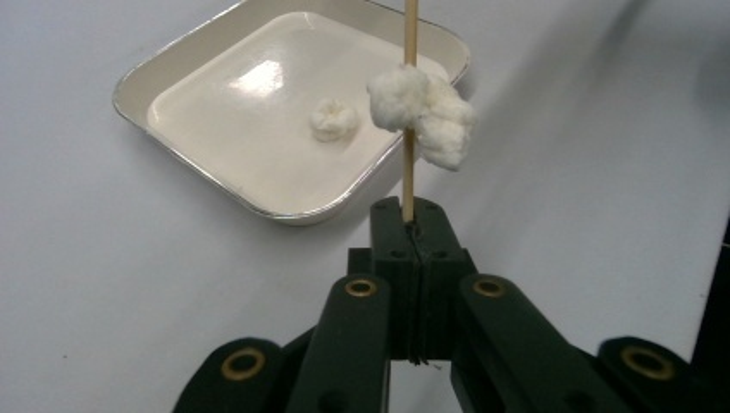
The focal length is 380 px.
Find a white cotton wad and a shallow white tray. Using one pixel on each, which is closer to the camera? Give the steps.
White cotton wad: pixel (333, 117), depth ~ 18.3 cm
Shallow white tray: pixel (221, 97), depth ~ 21.3 cm
Depths: 18.3 < 21.3
Closer to the camera: white cotton wad
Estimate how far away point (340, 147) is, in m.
0.188
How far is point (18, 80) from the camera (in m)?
0.234
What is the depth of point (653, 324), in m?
0.136
